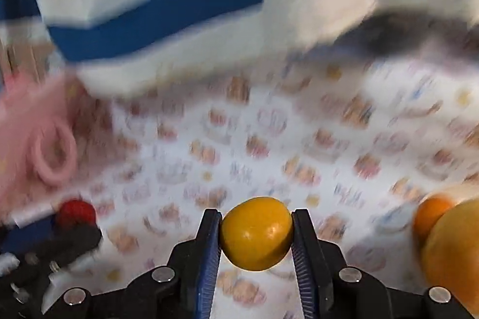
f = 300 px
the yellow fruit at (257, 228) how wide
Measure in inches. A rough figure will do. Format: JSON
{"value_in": 1}

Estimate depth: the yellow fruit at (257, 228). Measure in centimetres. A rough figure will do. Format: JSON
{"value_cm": 11}

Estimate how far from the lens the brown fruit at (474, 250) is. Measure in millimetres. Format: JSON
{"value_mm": 140}

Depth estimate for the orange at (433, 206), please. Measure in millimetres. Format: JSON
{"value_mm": 224}

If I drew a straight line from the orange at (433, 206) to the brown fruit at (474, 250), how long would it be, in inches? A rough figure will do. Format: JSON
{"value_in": 3}

